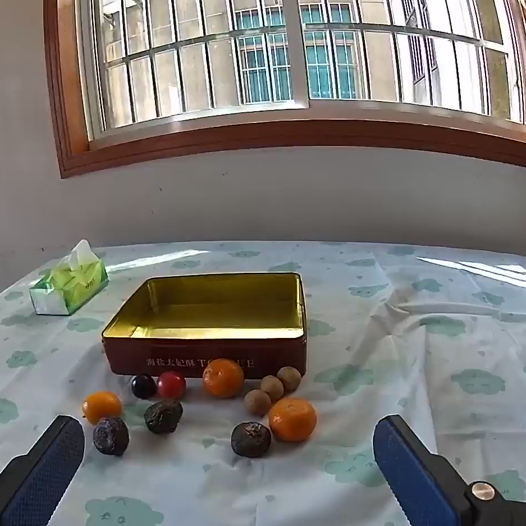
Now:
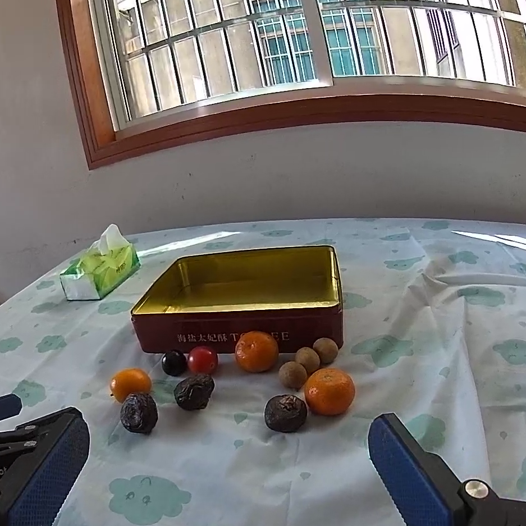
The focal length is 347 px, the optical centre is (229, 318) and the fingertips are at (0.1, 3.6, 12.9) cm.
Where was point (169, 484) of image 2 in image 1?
[142, 505]
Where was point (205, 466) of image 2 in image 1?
[177, 488]
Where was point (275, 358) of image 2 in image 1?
[241, 385]
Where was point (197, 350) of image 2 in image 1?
[166, 375]
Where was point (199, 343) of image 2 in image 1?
[168, 367]
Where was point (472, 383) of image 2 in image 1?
[429, 411]
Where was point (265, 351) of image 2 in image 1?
[232, 378]
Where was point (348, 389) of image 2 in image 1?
[310, 418]
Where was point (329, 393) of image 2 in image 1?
[292, 421]
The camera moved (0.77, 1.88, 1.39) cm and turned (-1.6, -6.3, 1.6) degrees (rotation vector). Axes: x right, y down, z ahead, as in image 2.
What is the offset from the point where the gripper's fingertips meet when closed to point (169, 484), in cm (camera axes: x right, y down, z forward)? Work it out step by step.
In image 1: (142, 505)
Lens distortion: too large to triangulate
Estimated depth ≈ 23.7 cm
Right of the camera ≈ -4.6 cm
Down from the camera ≈ 12.5 cm
From the fingertips = (right, down, depth) - fingertips = (-4.6, 12.5, 23.7) - (0.1, 3.6, 12.9) = (-4.7, 8.9, 10.8) cm
Between the fingers? no
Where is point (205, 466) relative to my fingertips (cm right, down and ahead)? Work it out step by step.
In image 1: (177, 488)
Lens distortion: too large to triangulate
Estimated depth ≈ 24.7 cm
Right of the camera ≈ -1.8 cm
Down from the camera ≈ 11.3 cm
From the fingertips = (right, down, depth) - fingertips = (-1.8, 11.3, 24.7) - (0.1, 3.6, 12.9) = (-1.9, 7.7, 11.8) cm
Between the fingers? no
